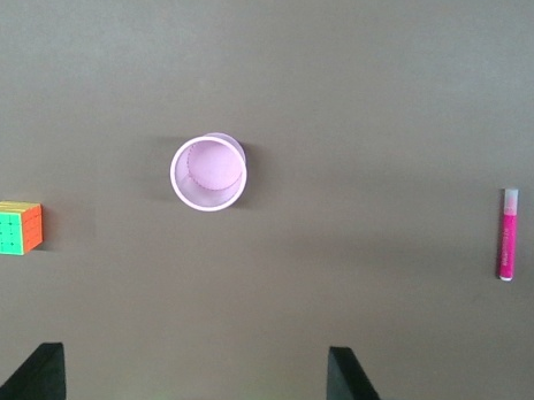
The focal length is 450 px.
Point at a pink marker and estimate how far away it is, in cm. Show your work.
Location: (511, 194)
Edges: (506, 281), (511, 189)
Apparent span = √((511 − 506)² + (281 − 189)²) = 92 px
Real span ≈ 13.0 cm
Depth = focal length × real span / apparent span = 450 × 13.0 / 92 = 63.6 cm
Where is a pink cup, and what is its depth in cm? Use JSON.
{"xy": [210, 166], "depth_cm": 61.6}
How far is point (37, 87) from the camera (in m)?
0.61
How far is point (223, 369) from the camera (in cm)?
69.7
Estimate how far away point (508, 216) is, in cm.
60.4
